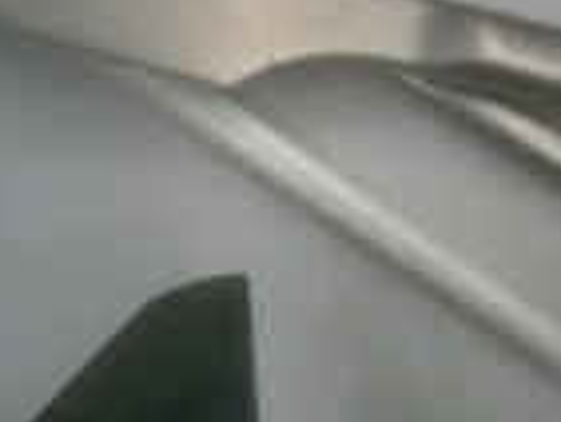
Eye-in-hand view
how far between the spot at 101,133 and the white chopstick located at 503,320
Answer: 66 mm
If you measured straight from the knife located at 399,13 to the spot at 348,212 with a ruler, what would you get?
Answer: 30 mm
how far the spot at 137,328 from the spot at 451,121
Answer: 65 mm
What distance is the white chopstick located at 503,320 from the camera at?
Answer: 128 mm
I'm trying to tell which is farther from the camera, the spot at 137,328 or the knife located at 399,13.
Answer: the knife located at 399,13
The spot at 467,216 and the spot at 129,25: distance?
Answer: 55 mm
